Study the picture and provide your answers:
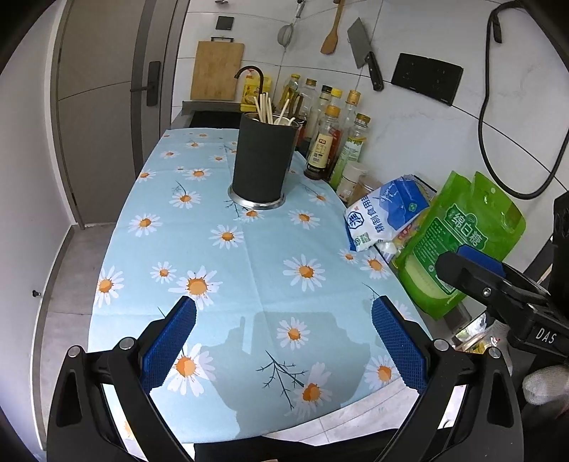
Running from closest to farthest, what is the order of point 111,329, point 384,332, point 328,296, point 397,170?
1. point 384,332
2. point 111,329
3. point 328,296
4. point 397,170

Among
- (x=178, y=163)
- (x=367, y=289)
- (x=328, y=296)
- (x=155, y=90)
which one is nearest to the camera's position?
(x=328, y=296)

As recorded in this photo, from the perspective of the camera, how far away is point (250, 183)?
385 mm

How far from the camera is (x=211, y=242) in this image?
32.2cm

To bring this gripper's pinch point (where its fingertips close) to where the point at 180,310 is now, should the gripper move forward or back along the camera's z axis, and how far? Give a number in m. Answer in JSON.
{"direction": "back", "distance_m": 0.041}

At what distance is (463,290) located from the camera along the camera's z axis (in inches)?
3.69

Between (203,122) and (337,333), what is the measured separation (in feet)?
3.36

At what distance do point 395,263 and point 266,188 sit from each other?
279 mm

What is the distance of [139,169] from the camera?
117.1 centimetres

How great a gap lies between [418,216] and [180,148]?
2.075 ft

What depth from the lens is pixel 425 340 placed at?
6.9 cm

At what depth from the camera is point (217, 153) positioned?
0.57 meters

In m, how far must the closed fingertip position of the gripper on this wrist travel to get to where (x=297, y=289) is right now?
0.17

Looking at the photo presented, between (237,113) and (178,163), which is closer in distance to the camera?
(178,163)

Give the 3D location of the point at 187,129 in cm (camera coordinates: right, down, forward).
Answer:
(-37.5, -41.2, 70.1)

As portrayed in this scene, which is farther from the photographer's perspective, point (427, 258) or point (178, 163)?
point (178, 163)

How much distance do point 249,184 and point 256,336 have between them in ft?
0.86

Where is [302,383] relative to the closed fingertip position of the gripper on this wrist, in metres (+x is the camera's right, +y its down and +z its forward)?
(0.018, 0.121, 0.068)

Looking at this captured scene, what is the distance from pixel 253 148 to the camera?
0.34m

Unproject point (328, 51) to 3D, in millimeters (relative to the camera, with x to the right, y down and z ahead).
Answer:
(147, -651, 549)

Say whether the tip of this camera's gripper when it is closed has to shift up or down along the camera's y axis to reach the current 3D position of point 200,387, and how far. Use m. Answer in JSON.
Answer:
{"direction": "down", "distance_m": 0.115}

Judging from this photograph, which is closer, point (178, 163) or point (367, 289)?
point (367, 289)

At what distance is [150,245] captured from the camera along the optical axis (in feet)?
0.94

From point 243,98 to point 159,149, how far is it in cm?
73.9

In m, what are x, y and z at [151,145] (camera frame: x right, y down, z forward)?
(-0.842, -0.576, 1.097)

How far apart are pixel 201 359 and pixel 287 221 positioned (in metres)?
0.28

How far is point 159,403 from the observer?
14.3cm
